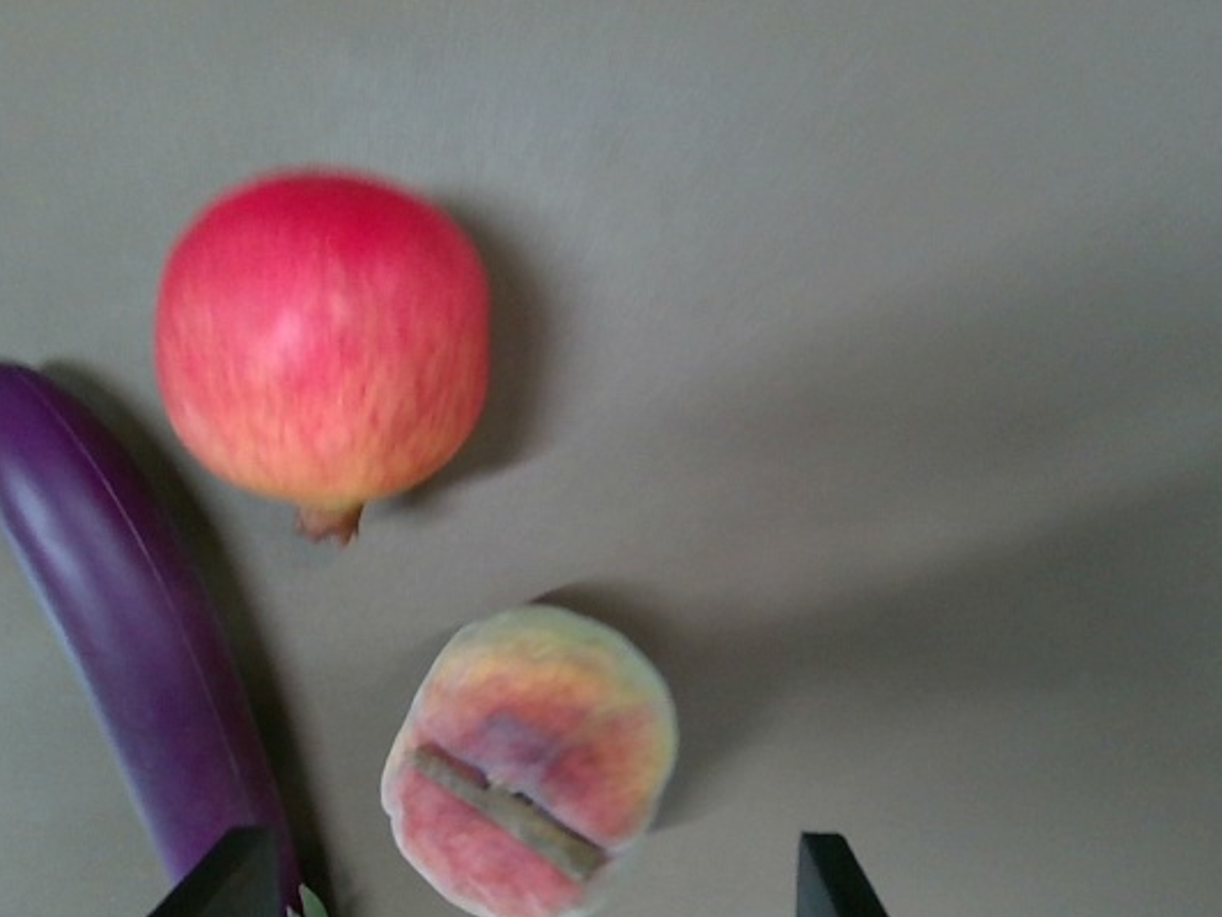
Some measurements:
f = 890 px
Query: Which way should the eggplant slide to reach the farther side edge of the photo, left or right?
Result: right
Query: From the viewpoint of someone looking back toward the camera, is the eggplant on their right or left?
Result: right
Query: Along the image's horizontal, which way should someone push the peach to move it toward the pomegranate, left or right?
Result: left
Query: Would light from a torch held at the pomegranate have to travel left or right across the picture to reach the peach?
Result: right
